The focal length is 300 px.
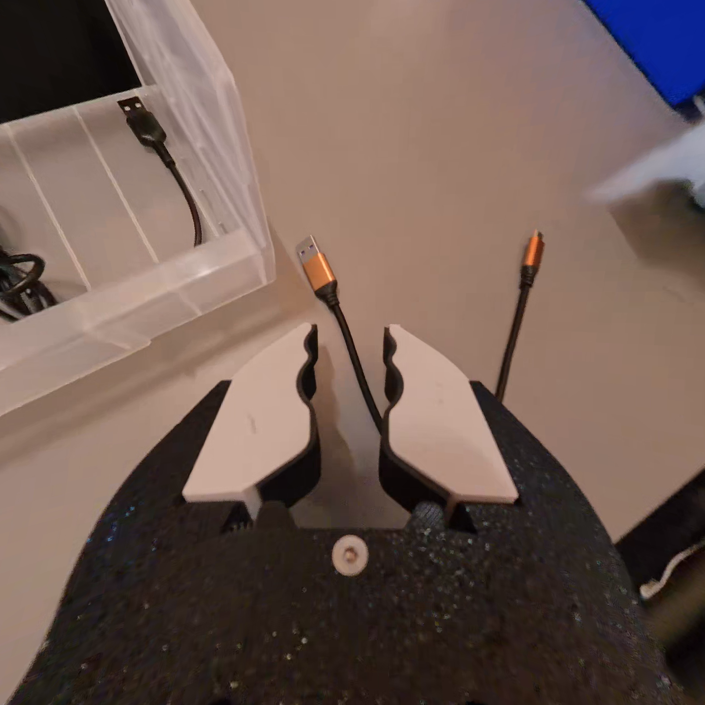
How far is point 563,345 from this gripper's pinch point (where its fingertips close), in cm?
14.0

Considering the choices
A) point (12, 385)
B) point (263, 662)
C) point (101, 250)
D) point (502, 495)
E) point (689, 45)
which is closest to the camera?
point (263, 662)

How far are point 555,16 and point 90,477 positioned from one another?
45.1cm

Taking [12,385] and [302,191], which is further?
[302,191]

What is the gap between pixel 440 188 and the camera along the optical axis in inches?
7.69

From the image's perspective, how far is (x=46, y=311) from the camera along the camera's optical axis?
0.340 ft

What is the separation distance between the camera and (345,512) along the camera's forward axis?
0.151 m

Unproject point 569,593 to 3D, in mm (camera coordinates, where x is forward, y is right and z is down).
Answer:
(48, 35, 39)

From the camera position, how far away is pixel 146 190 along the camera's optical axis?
16.6 cm

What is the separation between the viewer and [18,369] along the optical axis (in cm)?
10.1

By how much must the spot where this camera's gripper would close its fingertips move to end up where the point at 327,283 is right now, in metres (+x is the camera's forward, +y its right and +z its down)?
(0.018, -0.013, -0.027)

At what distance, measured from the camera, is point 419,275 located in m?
0.182

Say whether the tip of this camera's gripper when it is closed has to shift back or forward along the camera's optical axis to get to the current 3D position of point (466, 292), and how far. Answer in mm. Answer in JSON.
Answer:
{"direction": "forward", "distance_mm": 41}

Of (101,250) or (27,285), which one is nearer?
(27,285)

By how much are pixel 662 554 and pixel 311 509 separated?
0.730 ft

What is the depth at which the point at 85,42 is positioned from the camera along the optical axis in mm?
146

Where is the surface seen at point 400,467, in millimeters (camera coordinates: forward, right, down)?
(68, 11, 27)

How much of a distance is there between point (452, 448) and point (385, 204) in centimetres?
16.5

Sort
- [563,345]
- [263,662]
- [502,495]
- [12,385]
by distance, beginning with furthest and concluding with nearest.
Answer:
[563,345] > [12,385] > [502,495] > [263,662]

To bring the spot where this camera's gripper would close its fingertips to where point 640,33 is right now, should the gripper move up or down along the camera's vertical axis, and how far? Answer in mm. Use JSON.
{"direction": "up", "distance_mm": 239}

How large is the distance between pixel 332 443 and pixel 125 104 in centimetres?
22.3

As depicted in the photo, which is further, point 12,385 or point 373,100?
point 373,100

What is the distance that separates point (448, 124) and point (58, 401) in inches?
11.18

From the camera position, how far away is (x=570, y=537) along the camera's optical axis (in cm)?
5.5

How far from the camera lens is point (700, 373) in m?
0.195

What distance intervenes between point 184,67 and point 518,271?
19.1 cm

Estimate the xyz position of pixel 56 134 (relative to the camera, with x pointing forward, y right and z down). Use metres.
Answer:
(0.164, -0.164, -0.121)
